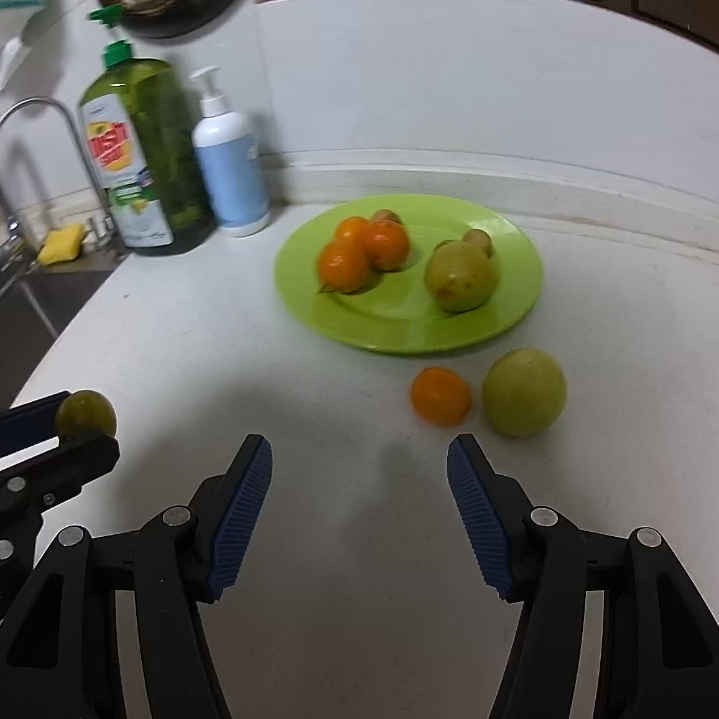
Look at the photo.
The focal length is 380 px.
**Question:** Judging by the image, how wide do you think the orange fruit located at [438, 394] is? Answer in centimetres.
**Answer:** Close to 3.6 centimetres.

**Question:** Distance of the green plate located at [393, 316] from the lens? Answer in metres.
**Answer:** The green plate located at [393, 316] sits about 0.278 metres away.

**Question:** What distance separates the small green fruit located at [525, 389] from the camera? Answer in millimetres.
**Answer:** Estimated at 187 millimetres.

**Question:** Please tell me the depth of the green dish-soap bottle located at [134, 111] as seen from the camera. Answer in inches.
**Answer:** It's about 10.5 inches away.

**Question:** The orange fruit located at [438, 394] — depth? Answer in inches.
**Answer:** Roughly 8.1 inches.

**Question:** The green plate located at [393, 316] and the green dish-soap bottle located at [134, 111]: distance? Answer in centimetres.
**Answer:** Roughly 30.6 centimetres in a straight line.

